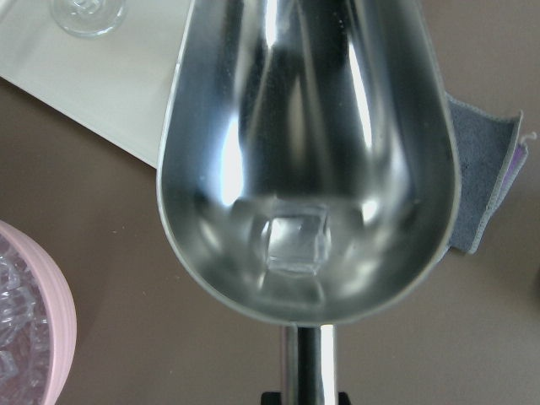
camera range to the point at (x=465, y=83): 36 cm
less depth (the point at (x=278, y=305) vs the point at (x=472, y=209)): The point at (x=278, y=305)
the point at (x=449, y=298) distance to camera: 34 cm
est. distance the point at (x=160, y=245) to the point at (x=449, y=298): 26 cm
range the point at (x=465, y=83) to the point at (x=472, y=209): 12 cm
